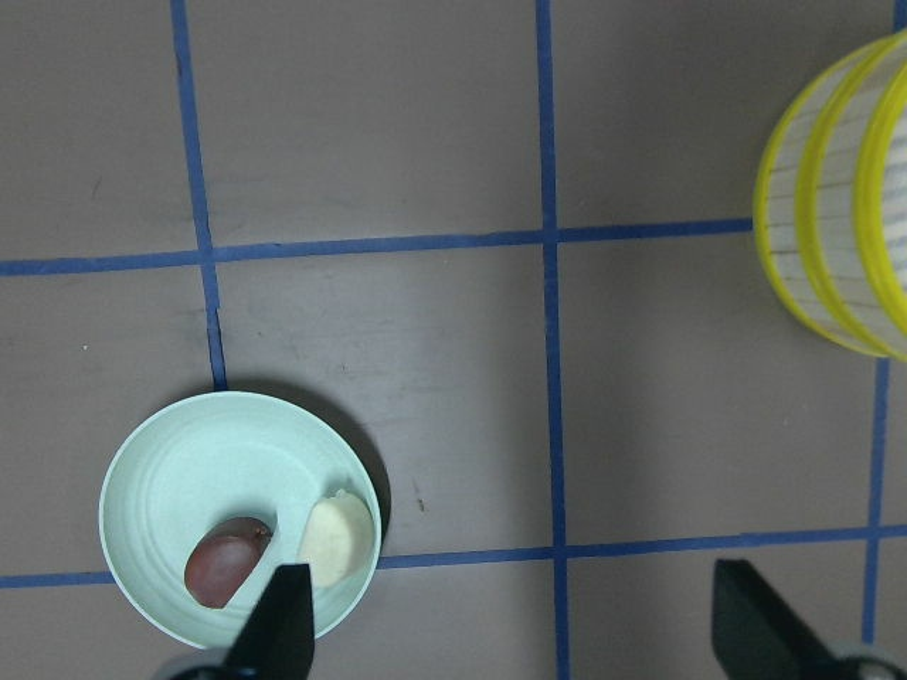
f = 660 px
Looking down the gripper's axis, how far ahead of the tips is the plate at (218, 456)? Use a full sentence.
The axial distance from the jaws to the plate is 31.3 centimeters.
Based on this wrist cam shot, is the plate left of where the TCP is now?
yes
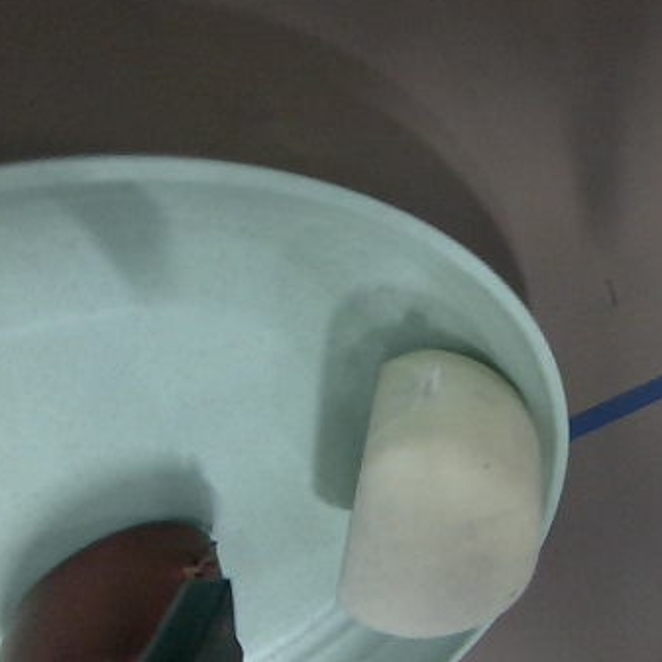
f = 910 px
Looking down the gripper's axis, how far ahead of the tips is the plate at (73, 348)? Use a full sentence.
The axial distance from the jaws to the plate is 1.5 centimeters.
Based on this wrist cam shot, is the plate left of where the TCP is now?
yes
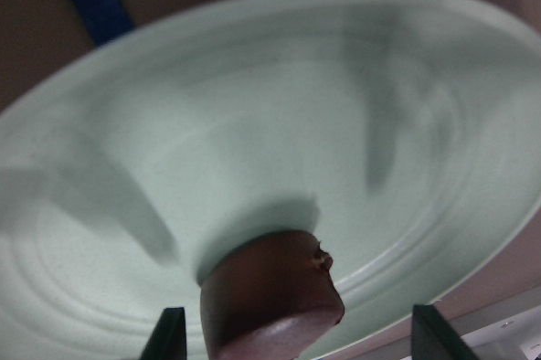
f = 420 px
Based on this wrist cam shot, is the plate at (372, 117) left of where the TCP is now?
no
